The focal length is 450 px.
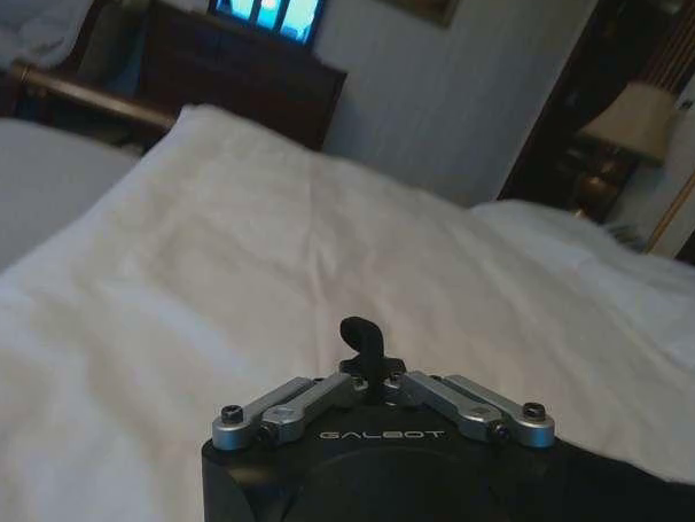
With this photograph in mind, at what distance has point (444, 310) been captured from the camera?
65.3cm

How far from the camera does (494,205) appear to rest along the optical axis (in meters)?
1.622

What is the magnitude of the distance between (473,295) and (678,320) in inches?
19.81

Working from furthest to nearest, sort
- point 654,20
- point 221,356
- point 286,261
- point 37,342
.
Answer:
1. point 654,20
2. point 286,261
3. point 221,356
4. point 37,342

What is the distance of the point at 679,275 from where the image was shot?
1213 mm

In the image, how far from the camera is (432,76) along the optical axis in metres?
3.260

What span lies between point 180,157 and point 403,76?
2.701m

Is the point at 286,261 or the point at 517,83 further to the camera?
the point at 517,83

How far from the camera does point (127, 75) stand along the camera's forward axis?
9.419 ft

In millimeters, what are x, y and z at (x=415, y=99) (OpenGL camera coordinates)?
(499, 1182, -3313)

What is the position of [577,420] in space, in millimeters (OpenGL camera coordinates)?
(268, -186, -527)

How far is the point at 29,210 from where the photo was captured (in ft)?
2.701

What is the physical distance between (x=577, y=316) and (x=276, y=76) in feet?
7.698

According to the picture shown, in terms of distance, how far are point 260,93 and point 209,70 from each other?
31.5 centimetres

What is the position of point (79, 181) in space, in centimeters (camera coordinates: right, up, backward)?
(-60.0, 17.8, -100.5)

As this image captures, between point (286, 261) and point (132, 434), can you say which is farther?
point (286, 261)

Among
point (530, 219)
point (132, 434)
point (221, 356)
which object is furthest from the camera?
point (530, 219)

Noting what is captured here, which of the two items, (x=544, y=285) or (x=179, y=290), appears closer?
(x=179, y=290)

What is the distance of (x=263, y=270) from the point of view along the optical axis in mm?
547

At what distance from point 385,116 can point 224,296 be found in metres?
3.107

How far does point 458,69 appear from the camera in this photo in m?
3.263

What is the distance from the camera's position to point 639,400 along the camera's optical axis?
0.631 m

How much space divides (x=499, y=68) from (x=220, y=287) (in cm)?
339.8
